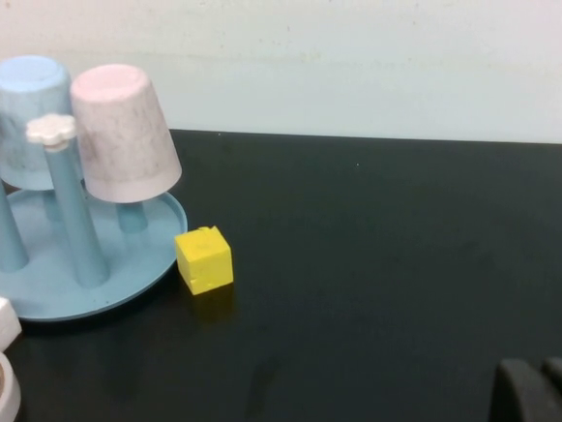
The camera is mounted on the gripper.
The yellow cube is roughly 38 millimeters across.
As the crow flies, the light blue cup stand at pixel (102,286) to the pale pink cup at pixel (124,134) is 102 millimeters.
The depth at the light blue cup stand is 389 millimeters.
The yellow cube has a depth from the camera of 381 millimeters.
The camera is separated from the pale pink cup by 365 millimeters.
